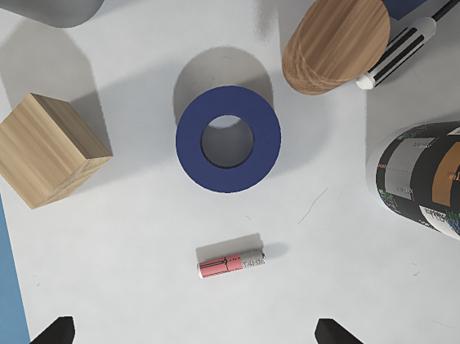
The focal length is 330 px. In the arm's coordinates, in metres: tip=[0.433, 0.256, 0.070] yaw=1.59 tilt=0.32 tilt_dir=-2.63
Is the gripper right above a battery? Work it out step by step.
Battery: pixel (230, 263)
Where the gripper would land: (210, 241)
Gap right in the picture ~ 0.015 m
Gap up in the picture ~ -0.011 m
Picture right, in the arm's axes = (cos(yaw), sin(yaw)) = (cos(1.59), sin(1.59)) = (-0.019, 1.000)
Picture up, in the arm's axes = (-sin(yaw), cos(yaw)) = (-1.000, -0.019)
Move = gap right * picture right + gap up * picture up = 0.015 * (-0.019, 1.000) + (-0.011) * (-1.000, -0.019) = (0.011, 0.015) m
New position = tip + move = (0.433, 0.256) + (0.011, 0.015) = (0.444, 0.271) m
Distance to move = sqrt(0.011**2 + 0.015**2) = 0.019 m
Lined up (within 0.02 m)? 0.019 < 0.02, so yes
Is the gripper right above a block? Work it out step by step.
Block: pixel (44, 150)
Where the gripper would land: (210, 241)
Gap right in the picture ~ -0.090 m
Gap up in the picture ~ 0.061 m
Picture right, in the arm's axes = (cos(yaw), sin(yaw)) = (cos(1.59), sin(1.59)) = (-0.019, 1.000)
Picture up, in the arm's axes = (-sin(yaw), cos(yaw)) = (-1.000, -0.019)
Move = gap right * picture right + gap up * picture up = -0.090 * (-0.019, 1.000) + 0.061 * (-1.000, -0.019) = (-0.059, -0.091) m
New position = tip + move = (0.433, 0.256) + (-0.059, -0.091) = (0.374, 0.165) m
Distance to move = sqrt((-0.059)**2 + (-0.091)**2) = 0.108 m
Lined up (within 0.02 m)? 0.108 >= 0.02, so no
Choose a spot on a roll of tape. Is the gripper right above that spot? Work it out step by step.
Roll of tape: pixel (242, 108)
Where the gripper would land: (210, 241)
Gap right in the picture ~ 0.016 m
Gap up in the picture ~ 0.086 m
Picture right, in the arm's axes = (cos(yaw), sin(yaw)) = (cos(1.59), sin(1.59)) = (-0.019, 1.000)
Picture up, in the arm's axes = (-sin(yaw), cos(yaw)) = (-1.000, -0.019)
Move = gap right * picture right + gap up * picture up = 0.016 * (-0.019, 1.000) + 0.086 * (-1.000, -0.019) = (-0.086, 0.014) m
New position = tip + move = (0.433, 0.256) + (-0.086, 0.014) = (0.347, 0.270) m
Distance to move = sqrt((-0.086)**2 + 0.014**2) = 0.087 m
Lined up (within 0.02 m)? 0.087 >= 0.02, so no
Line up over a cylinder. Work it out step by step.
Cylinder: pixel (335, 44)
Where the gripper would land: (210, 241)
Gap right in the picture ~ 0.054 m
Gap up in the picture ~ 0.110 m
Picture right, in the arm's axes = (cos(yaw), sin(yaw)) = (cos(1.59), sin(1.59)) = (-0.019, 1.000)
Picture up, in the arm's axes = (-sin(yaw), cos(yaw)) = (-1.000, -0.019)
Move = gap right * picture right + gap up * picture up = 0.054 * (-0.019, 1.000) + 0.110 * (-1.000, -0.019) = (-0.111, 0.052) m
New position = tip + move = (0.433, 0.256) + (-0.111, 0.052) = (0.322, 0.308) m
Distance to move = sqrt((-0.111)**2 + 0.052**2) = 0.123 m
Lined up before moving (within 0.02 m)? 0.123 >= 0.02, so no
